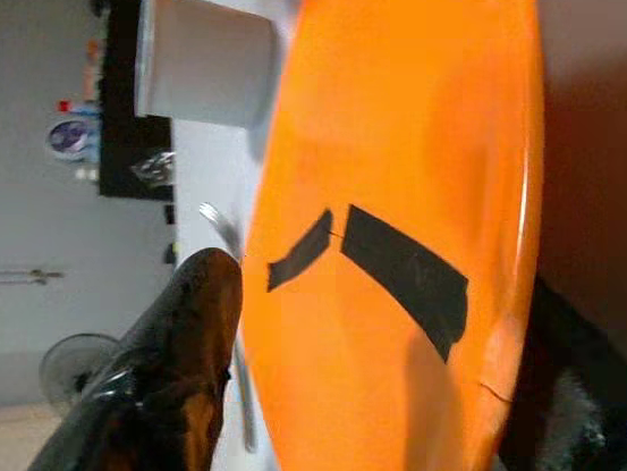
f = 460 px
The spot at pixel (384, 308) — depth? The distance between the lens and the spot at pixel (384, 308) is 0.124 m.
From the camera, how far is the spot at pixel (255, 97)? Looking through the camera, the spot at pixel (255, 97) is about 0.314 m away.
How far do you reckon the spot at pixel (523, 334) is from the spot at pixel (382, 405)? In the real scene, the spot at pixel (523, 334) and the spot at pixel (382, 405) are separated by 0.066 m, point to point.
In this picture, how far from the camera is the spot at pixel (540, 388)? Measured from the camera, the spot at pixel (540, 388) is 0.063 m away.
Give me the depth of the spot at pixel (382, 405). The z-distance from the camera to the spot at pixel (382, 405) is 0.120 m.
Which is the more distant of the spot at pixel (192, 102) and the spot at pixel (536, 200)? Of the pair the spot at pixel (192, 102) and the spot at pixel (536, 200), the one farther out is the spot at pixel (192, 102).
